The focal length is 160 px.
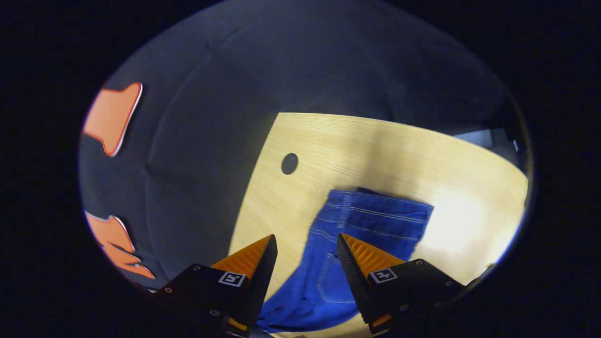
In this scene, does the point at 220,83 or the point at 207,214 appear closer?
the point at 220,83

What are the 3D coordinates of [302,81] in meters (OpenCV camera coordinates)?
(0.006, -0.334, 0.432)

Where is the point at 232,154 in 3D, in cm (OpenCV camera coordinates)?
(-18.9, -4.8, 39.6)

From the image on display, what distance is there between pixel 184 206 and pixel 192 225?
0.081 meters

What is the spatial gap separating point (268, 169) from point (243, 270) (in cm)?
37.1

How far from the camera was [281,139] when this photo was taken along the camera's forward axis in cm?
43.9

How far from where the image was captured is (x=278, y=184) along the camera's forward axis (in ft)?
1.270

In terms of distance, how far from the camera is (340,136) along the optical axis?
1.011 ft

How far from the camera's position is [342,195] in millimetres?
249

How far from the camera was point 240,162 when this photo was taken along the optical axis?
1.404ft

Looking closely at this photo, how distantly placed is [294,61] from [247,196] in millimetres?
523

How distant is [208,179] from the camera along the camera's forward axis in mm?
358

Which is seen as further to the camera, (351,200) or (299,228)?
(299,228)

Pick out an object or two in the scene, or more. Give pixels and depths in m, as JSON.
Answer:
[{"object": "light wooden table", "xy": [377, 145], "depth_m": 0.249}, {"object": "blue jeans", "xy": [357, 226], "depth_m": 0.213}]

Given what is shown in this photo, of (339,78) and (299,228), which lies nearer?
(299,228)

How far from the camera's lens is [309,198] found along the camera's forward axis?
311mm

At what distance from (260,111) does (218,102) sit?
149 millimetres

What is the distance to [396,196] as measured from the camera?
203mm
